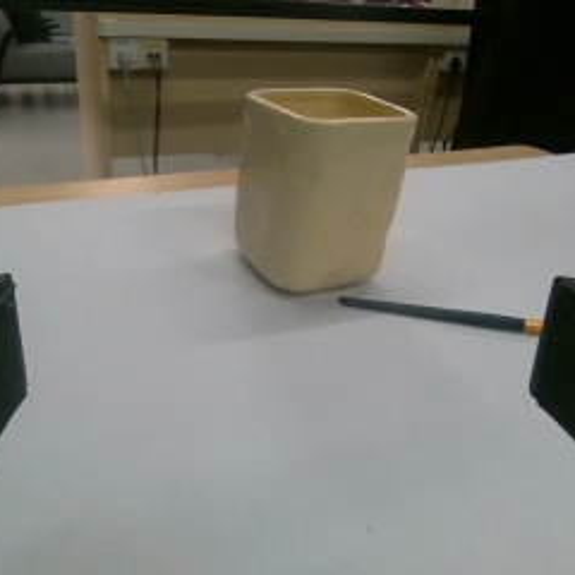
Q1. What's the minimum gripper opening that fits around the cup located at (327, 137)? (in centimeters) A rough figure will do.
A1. 10 cm.

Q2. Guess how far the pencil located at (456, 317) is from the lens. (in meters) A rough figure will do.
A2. 0.32 m.

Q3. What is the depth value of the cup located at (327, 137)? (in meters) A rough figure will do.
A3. 0.27 m.

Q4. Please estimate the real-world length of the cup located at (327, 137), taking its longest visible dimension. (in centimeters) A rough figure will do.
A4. 14 cm.

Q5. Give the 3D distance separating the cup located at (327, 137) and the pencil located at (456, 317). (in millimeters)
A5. 138 mm.

